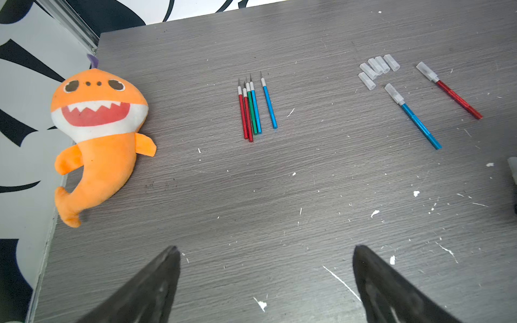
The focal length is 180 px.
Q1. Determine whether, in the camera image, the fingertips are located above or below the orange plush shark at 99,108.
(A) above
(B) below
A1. B

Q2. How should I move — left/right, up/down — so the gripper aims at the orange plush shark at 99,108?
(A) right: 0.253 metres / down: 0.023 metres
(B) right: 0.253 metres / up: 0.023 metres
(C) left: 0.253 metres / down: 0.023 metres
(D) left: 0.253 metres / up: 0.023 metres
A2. D

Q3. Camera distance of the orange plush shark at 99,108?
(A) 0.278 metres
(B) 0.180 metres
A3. A

